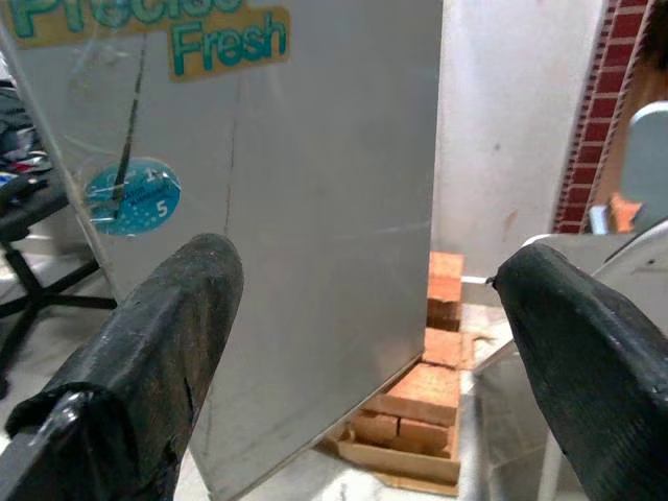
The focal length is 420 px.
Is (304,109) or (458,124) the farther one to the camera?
(458,124)

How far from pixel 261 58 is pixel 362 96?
13.5 centimetres

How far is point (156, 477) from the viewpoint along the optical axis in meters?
0.063

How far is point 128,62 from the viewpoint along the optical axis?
29.9 cm

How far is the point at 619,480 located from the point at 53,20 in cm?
35.1

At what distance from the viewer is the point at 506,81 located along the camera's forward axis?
0.860m

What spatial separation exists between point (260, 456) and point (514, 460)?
1.796 feet

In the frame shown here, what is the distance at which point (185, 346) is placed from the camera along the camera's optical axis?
6.9 centimetres

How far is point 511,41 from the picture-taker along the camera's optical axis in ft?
2.703

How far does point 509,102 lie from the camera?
0.878 metres

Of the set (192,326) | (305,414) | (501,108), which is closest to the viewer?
(192,326)

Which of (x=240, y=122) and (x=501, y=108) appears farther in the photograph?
(x=501, y=108)

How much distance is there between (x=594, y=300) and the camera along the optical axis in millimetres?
71

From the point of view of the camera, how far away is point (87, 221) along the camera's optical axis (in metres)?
0.318

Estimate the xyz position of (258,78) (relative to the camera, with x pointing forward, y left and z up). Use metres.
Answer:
(0.370, 0.067, 0.149)

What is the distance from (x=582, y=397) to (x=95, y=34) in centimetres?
33.8

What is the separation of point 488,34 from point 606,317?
2.997 ft

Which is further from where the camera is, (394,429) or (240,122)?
(394,429)

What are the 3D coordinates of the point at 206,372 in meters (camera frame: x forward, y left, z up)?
(0.079, 0.024, -0.023)

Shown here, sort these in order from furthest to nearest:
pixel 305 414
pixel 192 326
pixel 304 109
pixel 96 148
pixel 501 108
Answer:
pixel 501 108
pixel 305 414
pixel 304 109
pixel 96 148
pixel 192 326

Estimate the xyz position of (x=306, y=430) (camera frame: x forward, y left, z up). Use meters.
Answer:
(0.634, 0.042, -0.276)

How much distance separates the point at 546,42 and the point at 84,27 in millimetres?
826

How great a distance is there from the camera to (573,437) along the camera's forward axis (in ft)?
0.240
